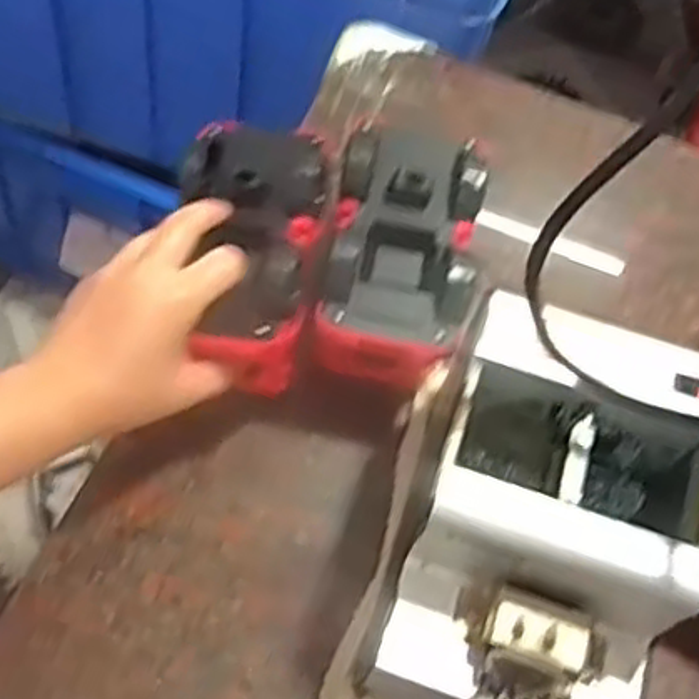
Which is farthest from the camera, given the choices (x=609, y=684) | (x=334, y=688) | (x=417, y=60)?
(x=417, y=60)

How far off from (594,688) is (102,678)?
0.253 meters

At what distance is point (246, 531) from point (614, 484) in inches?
8.11

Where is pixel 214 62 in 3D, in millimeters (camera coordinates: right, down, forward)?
(-127, -266, 865)

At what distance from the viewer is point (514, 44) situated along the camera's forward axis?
1724mm

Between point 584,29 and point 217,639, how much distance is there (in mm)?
1497

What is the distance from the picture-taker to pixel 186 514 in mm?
553

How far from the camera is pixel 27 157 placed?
1.118 m

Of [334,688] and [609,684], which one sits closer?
[609,684]

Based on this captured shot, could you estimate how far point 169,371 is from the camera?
0.480m

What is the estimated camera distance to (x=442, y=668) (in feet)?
1.476

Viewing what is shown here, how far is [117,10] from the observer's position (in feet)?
2.772

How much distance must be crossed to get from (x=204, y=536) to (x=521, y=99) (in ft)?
1.358

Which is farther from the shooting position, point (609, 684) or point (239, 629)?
point (239, 629)

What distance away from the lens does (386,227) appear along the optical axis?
1.833 ft

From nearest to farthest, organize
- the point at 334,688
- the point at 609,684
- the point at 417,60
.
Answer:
the point at 609,684 < the point at 334,688 < the point at 417,60

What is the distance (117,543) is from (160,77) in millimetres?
530

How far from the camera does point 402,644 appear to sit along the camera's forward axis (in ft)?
1.488

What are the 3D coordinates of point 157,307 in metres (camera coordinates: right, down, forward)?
(-0.097, -0.021, 0.471)

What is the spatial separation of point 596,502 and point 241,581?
200 millimetres

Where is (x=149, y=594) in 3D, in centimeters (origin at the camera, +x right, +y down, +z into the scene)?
(-11.3, 13.7, 52.9)

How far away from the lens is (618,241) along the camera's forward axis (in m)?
0.682

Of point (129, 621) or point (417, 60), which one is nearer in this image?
point (129, 621)
